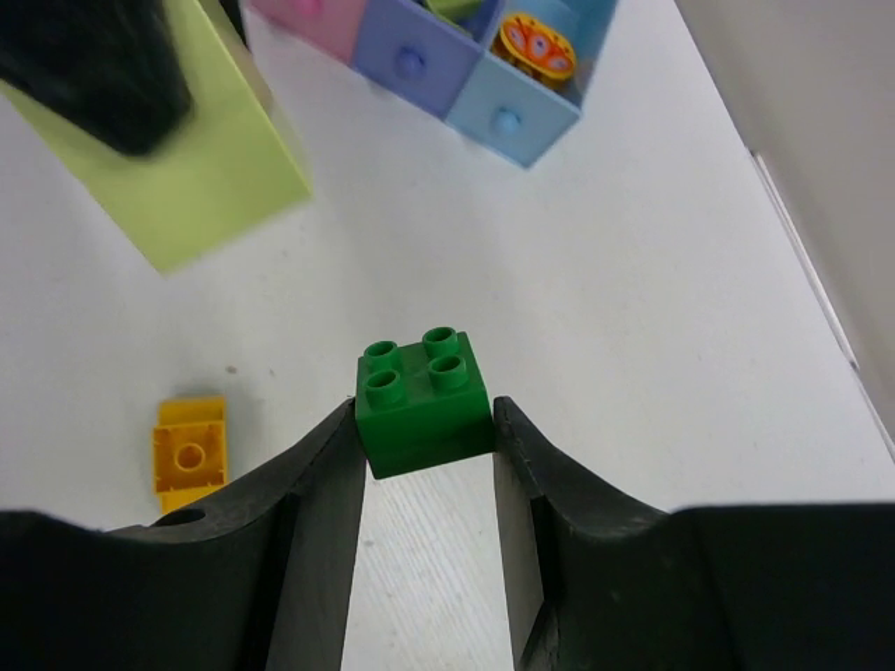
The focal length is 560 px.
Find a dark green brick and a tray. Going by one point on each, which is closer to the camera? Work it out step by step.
Dark green brick: at (423, 399), depth ≈ 13.0 cm
Tray: at (462, 77), depth ≈ 35.7 cm
Compare the depths: 13.0 < 35.7
Closer: dark green brick
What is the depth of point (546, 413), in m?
0.384
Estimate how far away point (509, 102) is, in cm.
36.2
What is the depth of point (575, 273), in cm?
41.6
